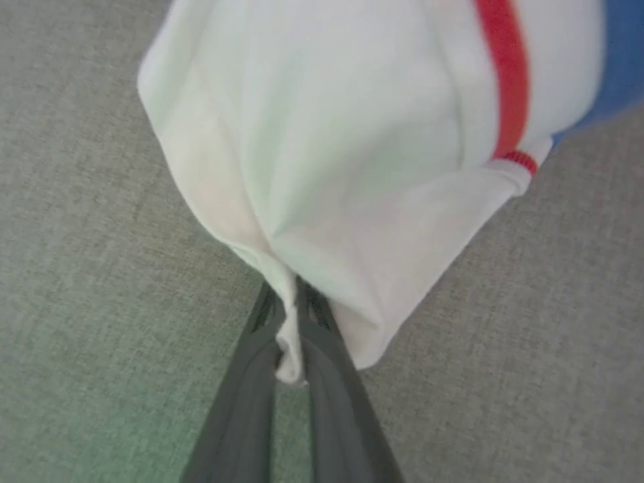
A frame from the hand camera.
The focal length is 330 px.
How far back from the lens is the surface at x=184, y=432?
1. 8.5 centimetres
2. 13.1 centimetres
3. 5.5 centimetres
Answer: 1
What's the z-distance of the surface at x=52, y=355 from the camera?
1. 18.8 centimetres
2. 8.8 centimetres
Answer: 2
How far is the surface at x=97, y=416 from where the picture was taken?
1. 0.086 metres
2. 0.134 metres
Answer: 1
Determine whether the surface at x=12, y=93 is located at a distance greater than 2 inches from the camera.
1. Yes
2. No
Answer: 1
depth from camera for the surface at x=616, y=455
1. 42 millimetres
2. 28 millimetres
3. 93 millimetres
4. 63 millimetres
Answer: 3
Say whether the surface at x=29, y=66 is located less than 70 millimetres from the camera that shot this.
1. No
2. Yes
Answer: 1
